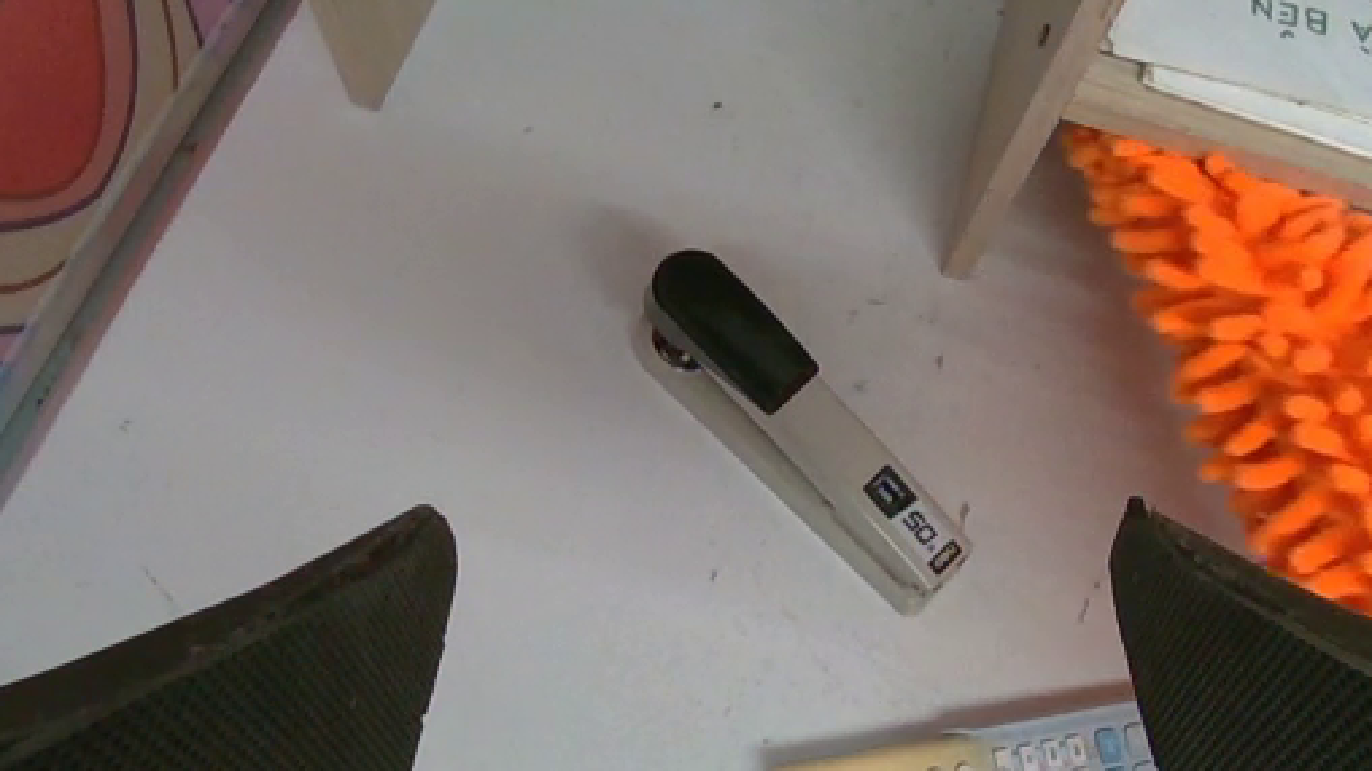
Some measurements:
The span of the stapler along its longest direction is 14.3 centimeters.
The estimated depth of the stapler from the camera is 35.7 centimeters.
